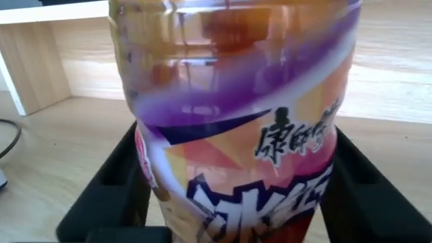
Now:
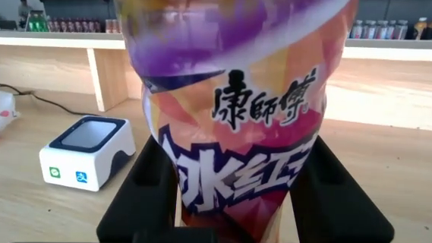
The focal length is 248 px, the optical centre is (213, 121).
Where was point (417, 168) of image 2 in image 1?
out of view
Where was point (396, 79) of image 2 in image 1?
out of view
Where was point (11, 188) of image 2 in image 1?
out of view
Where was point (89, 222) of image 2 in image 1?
out of view
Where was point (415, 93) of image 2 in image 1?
out of view
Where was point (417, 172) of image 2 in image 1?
out of view
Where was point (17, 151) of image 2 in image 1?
out of view
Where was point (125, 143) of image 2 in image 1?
out of view
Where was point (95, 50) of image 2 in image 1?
out of view
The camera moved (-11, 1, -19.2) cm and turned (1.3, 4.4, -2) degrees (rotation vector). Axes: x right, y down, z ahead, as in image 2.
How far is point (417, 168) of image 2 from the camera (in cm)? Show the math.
In image 1: out of view, so can't triangulate
Estimated depth ≈ 35.4 cm
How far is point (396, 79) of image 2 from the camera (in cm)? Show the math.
In image 1: out of view, so can't triangulate
Estimated depth ≈ 42.9 cm
